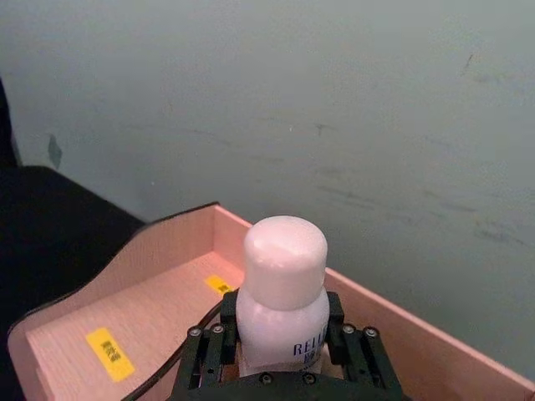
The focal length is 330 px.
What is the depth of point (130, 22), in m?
0.433
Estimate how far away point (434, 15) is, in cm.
23.5
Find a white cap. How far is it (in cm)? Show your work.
Location: (285, 246)
Opposite edges: (280, 309), (288, 217)
Size in pixels = √((288 - 280)² + (309 - 217)²) = 92 px
Actual size ≈ 3.7 cm
Distance = focal length × actual size / size in pixels = 330 × 3.7 / 92 = 13.3 cm
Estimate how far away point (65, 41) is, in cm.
54.3
